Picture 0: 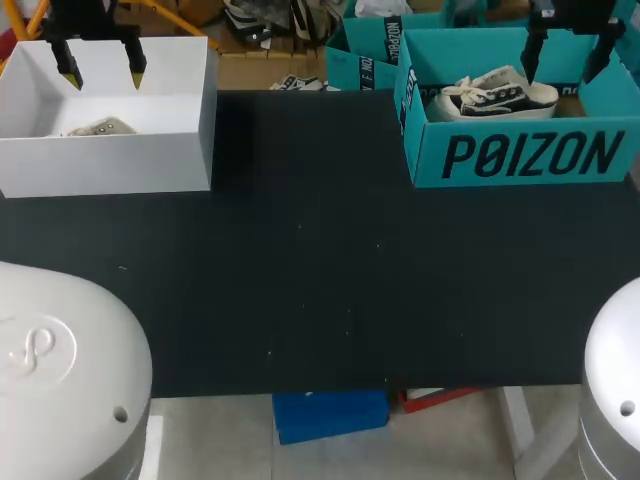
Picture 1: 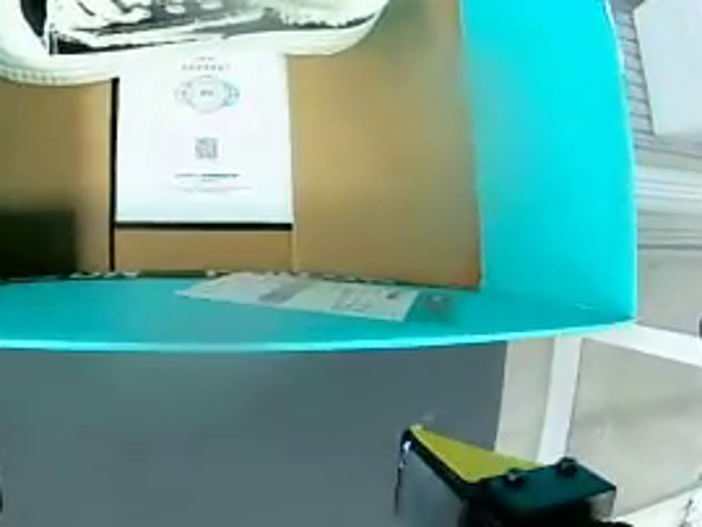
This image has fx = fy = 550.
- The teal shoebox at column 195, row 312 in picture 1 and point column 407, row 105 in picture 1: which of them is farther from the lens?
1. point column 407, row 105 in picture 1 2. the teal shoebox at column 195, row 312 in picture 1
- 1
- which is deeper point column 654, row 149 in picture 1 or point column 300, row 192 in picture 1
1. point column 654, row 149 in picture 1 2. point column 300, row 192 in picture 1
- 1
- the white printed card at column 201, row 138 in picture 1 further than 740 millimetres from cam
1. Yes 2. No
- 2
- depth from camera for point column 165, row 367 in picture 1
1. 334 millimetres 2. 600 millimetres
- 1
